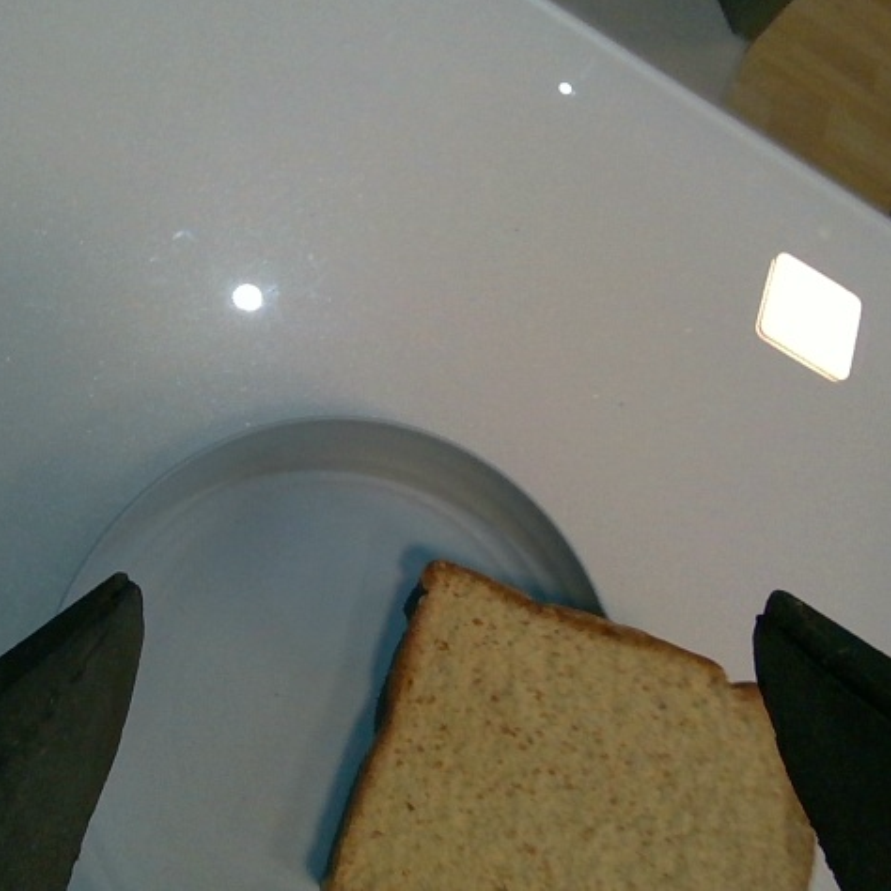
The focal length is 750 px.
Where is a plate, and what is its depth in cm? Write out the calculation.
Position in the image: (249, 553)
Endpoints: (95, 821), (469, 455)
Apparent size = √((469 − 95)² + (821 − 455)²) = 523 px
Actual size ≈ 17.8 cm
Distance from the camera = focal length × actual size ÷ apparent size = 750 × 17.8 ÷ 523 = 25.5 cm
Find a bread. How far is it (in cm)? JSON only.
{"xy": [576, 760], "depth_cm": 24.6}
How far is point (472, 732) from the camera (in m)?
0.25
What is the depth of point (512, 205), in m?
0.37
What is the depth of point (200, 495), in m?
0.28
